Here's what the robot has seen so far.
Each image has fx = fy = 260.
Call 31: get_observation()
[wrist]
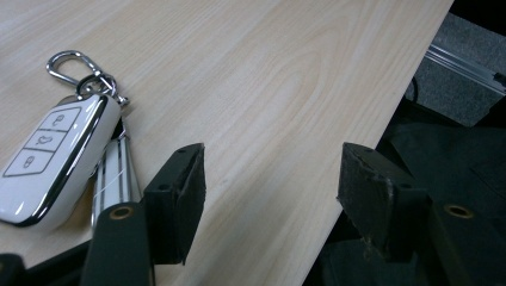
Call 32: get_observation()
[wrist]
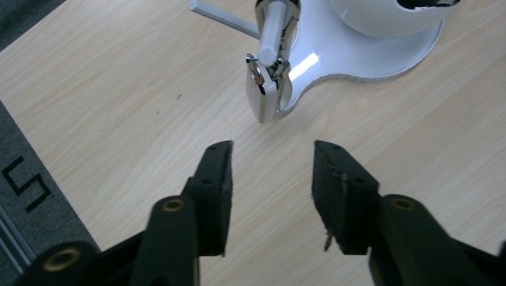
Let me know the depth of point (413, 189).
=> Approximately 0.293 m
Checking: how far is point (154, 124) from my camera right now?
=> Approximately 0.326 m
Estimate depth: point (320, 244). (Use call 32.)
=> Approximately 0.295 m
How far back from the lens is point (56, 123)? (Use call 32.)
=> Approximately 0.337 m
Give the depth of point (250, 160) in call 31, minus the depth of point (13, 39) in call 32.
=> -1.011 m
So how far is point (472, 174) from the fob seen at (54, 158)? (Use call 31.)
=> Approximately 0.333 m
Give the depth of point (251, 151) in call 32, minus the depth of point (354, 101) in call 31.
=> 0.147 m
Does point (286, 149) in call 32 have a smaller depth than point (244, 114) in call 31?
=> No
